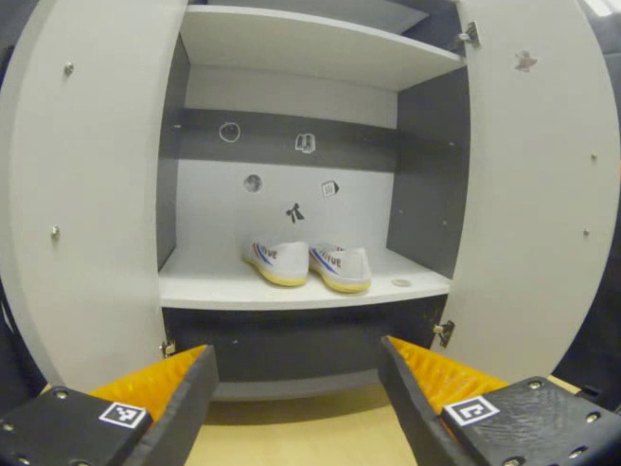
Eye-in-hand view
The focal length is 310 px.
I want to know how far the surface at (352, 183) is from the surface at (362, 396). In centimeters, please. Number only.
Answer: 63.0
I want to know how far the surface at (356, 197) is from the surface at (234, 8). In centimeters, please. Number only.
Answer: 56.0
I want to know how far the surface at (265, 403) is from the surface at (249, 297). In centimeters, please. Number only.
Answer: 39.3
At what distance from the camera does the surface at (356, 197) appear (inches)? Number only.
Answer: 29.6
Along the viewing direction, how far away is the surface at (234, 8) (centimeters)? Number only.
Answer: 32.9
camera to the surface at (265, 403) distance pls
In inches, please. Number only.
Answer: 24.6
